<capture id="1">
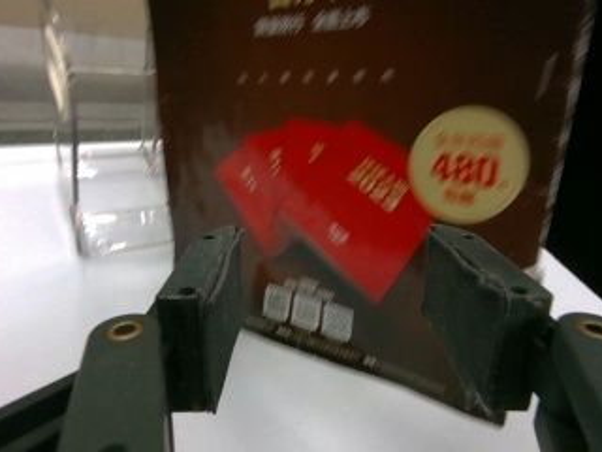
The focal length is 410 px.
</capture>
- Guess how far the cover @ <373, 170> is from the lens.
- approx. 19.3cm
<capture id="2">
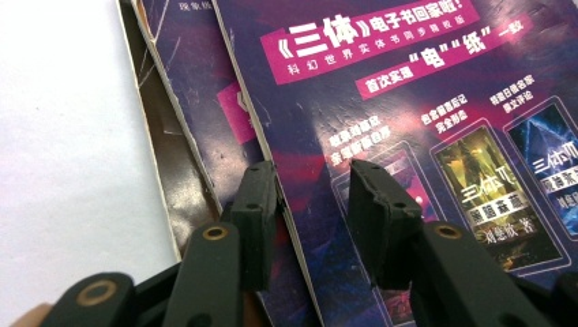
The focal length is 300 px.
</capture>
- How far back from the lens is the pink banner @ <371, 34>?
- approx. 14.2cm
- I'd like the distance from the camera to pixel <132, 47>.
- approx. 13.0cm
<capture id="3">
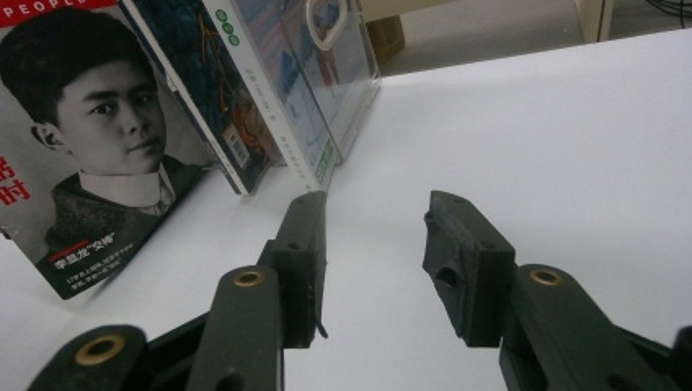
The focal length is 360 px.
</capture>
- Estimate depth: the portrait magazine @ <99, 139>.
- approx. 30.7cm
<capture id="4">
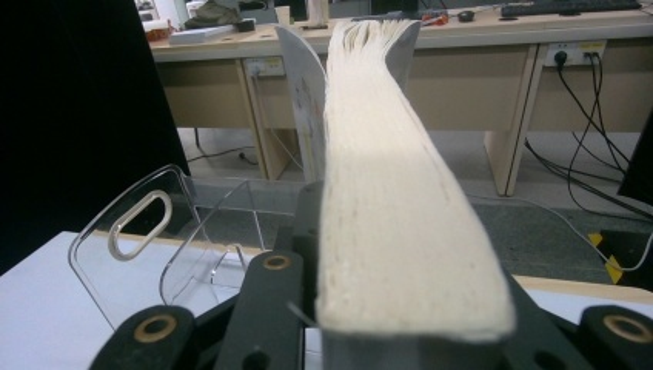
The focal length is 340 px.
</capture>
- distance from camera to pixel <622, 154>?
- approx. 135.6cm
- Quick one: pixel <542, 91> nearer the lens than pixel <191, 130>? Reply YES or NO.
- YES
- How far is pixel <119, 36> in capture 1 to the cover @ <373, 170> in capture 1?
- approx. 28.5cm
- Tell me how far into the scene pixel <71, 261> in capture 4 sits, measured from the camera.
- approx. 25.4cm
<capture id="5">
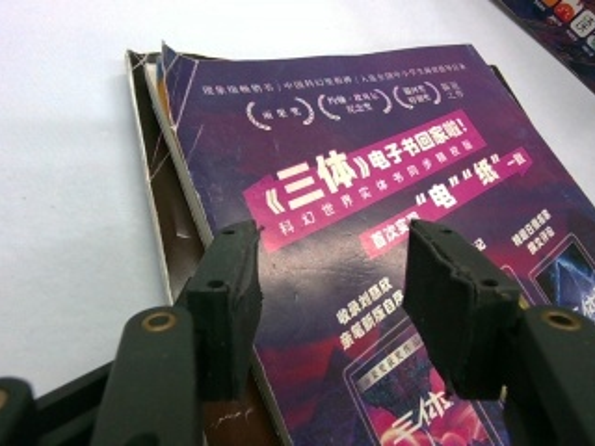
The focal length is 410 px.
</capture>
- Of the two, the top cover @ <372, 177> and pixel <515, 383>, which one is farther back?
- the top cover @ <372, 177>
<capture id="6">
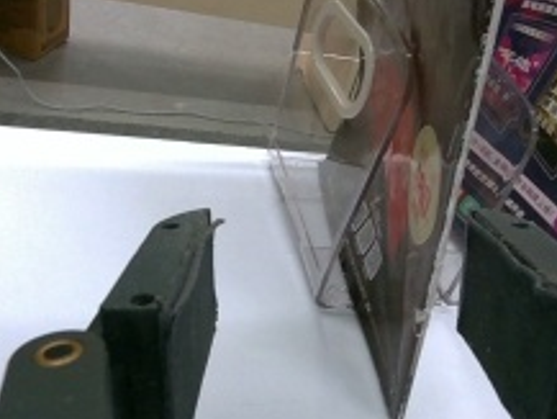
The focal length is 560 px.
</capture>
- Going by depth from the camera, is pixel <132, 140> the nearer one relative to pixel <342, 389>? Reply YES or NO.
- NO
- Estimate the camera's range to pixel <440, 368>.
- approx. 28.8cm
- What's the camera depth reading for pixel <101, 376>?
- approx. 6.3cm
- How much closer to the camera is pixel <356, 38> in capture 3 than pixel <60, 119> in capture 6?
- 118.6cm
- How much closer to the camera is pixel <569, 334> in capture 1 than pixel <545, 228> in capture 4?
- 127.1cm
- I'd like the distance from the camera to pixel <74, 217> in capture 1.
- approx. 31.4cm
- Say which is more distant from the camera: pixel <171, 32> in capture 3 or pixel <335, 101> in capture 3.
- pixel <335, 101> in capture 3
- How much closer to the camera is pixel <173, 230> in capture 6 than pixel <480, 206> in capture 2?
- 2.1cm
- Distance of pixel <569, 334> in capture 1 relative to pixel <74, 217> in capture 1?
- approx. 33.3cm
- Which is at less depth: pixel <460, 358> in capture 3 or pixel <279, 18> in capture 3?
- pixel <460, 358> in capture 3
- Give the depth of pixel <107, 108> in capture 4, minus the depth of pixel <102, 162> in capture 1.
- 90.5cm
